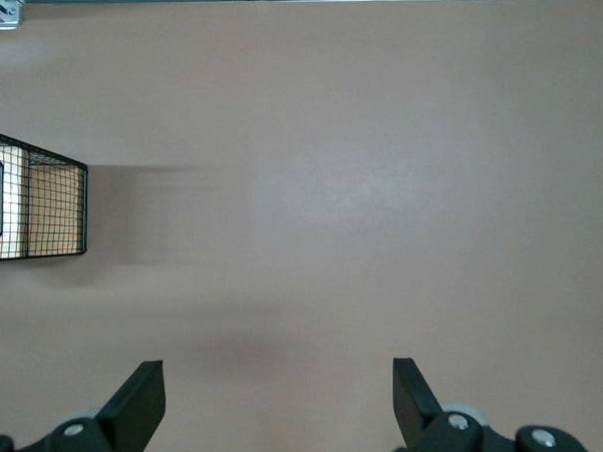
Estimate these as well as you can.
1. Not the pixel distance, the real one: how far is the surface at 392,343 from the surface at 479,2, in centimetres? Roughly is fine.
63 centimetres.
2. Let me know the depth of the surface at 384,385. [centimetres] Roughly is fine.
67 centimetres.
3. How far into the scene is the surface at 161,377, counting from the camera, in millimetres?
151 millimetres.
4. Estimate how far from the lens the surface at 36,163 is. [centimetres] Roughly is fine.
56 centimetres.
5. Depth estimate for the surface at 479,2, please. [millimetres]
684 millimetres.
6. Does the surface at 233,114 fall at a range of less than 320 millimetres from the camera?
No.
